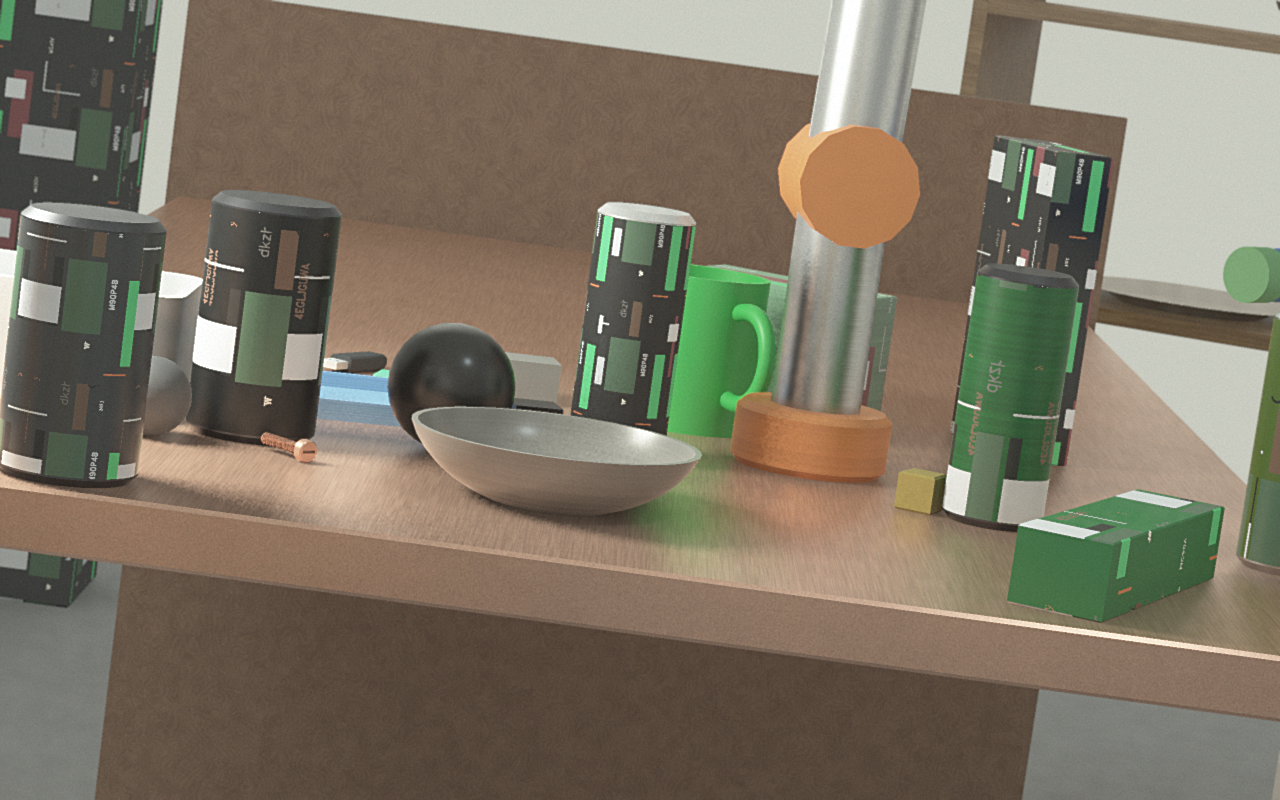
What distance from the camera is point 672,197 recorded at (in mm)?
2962

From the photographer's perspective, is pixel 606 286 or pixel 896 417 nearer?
pixel 606 286

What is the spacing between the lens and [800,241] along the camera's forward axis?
1.914 meters

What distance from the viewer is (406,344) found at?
5.973 feet

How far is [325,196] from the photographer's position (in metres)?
2.965

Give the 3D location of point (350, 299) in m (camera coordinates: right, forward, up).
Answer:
(-0.199, 2.418, 0.069)

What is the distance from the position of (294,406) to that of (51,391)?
0.703ft

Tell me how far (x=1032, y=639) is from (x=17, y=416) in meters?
0.469

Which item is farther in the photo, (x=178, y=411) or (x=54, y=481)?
(x=178, y=411)

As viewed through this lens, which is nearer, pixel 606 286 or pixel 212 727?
pixel 606 286

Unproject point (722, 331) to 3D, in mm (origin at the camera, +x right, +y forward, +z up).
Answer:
(47, 2000, 39)

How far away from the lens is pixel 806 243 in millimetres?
1910

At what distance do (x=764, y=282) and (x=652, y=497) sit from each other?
0.351 meters

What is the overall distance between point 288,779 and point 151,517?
1485 millimetres

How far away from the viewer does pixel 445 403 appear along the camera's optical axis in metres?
1.799

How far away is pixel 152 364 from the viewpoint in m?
1.740

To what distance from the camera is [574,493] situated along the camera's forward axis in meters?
1.665
